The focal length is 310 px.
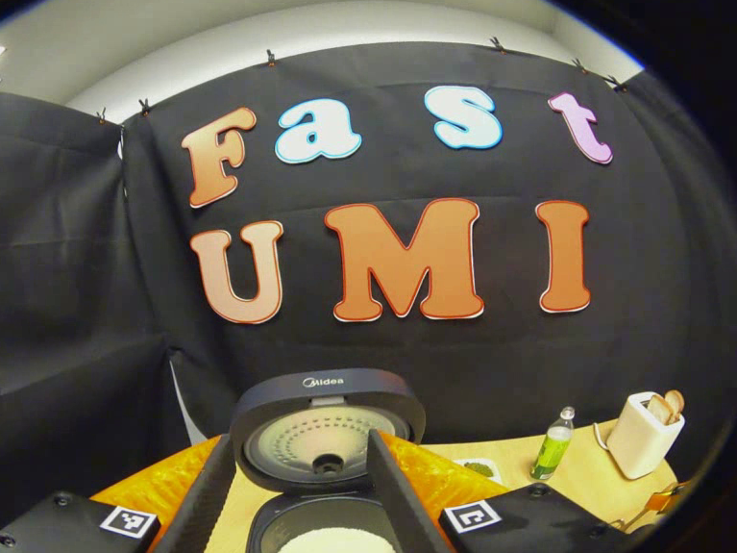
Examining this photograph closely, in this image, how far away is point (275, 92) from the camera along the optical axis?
771mm

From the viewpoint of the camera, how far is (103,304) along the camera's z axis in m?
0.667

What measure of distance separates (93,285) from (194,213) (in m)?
0.422

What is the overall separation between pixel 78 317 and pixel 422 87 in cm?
120.8

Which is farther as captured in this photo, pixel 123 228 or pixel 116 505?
pixel 123 228

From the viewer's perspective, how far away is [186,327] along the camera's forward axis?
93.3 centimetres

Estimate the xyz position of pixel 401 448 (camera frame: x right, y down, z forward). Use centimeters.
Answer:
(2.1, 9.3, 12.8)

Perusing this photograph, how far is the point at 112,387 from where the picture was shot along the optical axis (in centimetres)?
61.6

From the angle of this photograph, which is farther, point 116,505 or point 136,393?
point 136,393

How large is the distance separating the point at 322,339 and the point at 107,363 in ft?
2.153

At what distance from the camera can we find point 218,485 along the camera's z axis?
94 millimetres

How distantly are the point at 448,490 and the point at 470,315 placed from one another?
0.645 metres

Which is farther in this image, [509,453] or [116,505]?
[509,453]

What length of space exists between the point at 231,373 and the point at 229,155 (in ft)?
2.729

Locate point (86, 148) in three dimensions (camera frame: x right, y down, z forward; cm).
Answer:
(-95.7, -59.0, 66.8)

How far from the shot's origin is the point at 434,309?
71.2 cm

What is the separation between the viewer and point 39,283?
43.9 centimetres

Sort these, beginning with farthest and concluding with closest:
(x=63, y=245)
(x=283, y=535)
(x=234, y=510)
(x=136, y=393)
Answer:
(x=136, y=393) > (x=63, y=245) > (x=234, y=510) > (x=283, y=535)

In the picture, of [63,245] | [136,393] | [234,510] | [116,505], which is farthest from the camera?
[136,393]

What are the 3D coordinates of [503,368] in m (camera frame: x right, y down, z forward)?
(0.351, 0.242, 0.683)

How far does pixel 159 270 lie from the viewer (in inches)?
35.49

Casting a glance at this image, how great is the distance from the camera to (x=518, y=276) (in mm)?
673

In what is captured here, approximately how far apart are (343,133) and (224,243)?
49.3 cm
